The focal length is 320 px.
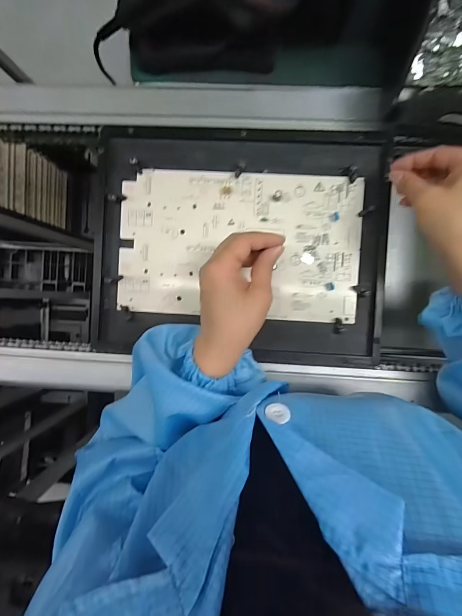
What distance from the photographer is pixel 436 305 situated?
1.024 feet

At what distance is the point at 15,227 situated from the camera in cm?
64.4

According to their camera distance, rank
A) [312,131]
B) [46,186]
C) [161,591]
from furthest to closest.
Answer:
1. [46,186]
2. [312,131]
3. [161,591]

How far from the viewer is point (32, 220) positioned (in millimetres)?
673

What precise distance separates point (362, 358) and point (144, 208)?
0.32 m

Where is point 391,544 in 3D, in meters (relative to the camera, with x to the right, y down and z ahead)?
(0.084, 0.124, 0.167)

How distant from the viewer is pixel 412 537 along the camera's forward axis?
0.18 meters

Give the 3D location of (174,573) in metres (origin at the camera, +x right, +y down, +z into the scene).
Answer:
(-0.032, 0.151, 0.182)

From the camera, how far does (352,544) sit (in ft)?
0.56

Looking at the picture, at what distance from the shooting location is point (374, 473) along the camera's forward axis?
0.21 meters

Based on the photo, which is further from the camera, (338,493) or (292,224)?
(292,224)

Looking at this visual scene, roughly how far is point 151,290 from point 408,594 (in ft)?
1.13

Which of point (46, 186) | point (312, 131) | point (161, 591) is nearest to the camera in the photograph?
point (161, 591)

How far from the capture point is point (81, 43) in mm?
1132

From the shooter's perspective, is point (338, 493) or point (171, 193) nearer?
point (338, 493)

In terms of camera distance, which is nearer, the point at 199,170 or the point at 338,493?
the point at 338,493

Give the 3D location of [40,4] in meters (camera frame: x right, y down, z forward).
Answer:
(-0.626, -0.998, 1.047)

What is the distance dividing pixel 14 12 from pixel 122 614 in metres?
1.56

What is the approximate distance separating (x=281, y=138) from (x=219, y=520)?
380mm

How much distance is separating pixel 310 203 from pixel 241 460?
297 mm

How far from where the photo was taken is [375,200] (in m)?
0.37

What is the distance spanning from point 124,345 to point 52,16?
51.96 inches

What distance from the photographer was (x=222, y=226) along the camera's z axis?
1.277ft
